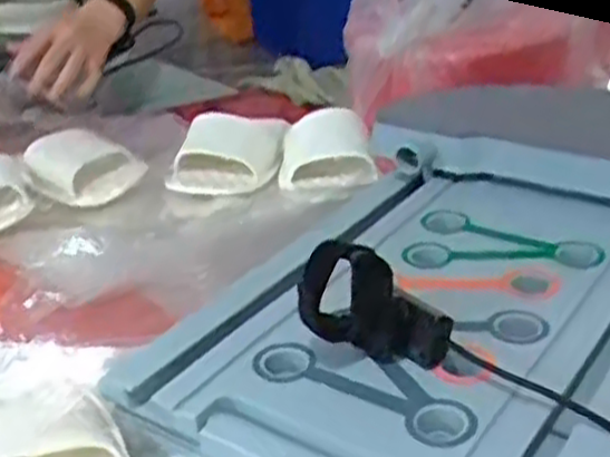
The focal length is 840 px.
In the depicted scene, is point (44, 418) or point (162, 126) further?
point (162, 126)

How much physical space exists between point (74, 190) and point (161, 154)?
4.88 inches

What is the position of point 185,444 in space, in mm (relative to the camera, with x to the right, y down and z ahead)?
(-70, 127, 497)

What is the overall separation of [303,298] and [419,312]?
0.071 m

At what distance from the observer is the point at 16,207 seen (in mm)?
810

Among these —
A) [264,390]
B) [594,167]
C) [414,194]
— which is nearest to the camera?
[264,390]

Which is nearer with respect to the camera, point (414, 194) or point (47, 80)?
point (414, 194)

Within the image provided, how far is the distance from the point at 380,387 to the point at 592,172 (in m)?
0.295

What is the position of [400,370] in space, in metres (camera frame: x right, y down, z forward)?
(0.058, 0.086, 0.507)

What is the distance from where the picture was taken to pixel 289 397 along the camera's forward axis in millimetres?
497

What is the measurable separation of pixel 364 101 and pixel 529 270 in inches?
17.34

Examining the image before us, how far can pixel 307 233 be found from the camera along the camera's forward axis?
27.53 inches

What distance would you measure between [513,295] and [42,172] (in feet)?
1.737

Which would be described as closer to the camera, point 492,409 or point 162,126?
point 492,409

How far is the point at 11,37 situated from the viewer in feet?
4.216

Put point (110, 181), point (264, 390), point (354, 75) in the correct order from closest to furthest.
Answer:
point (264, 390), point (110, 181), point (354, 75)

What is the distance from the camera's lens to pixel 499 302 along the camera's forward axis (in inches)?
22.60

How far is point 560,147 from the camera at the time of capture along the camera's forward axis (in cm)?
69.3

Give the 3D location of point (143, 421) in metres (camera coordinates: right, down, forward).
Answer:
(-0.099, 0.118, 0.518)

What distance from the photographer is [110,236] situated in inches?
27.54

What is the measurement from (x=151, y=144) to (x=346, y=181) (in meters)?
0.283

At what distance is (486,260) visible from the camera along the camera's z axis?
630mm

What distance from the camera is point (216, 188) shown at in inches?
33.89
